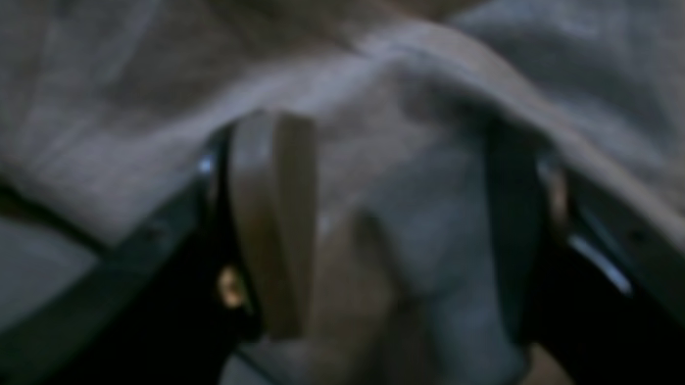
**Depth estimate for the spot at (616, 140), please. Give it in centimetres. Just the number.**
10.7

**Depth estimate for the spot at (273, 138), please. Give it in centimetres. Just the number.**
8.9

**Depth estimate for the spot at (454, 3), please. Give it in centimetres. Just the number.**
13.1

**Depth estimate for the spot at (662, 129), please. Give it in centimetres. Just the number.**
10.2

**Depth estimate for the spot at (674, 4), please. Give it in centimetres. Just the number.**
10.3

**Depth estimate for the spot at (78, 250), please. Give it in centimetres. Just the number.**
16.0

